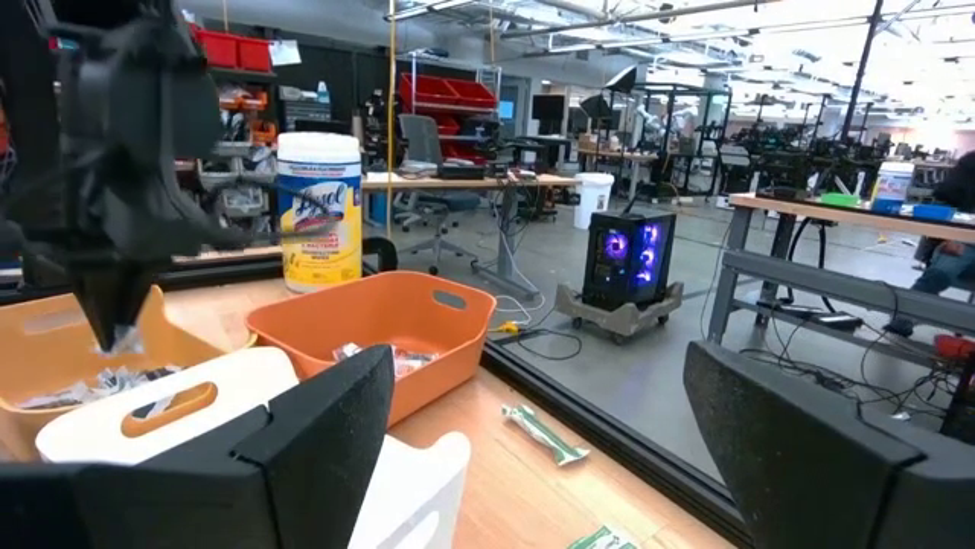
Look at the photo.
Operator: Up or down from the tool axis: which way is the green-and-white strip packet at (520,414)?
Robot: down
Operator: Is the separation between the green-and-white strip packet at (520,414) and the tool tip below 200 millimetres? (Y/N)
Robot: N
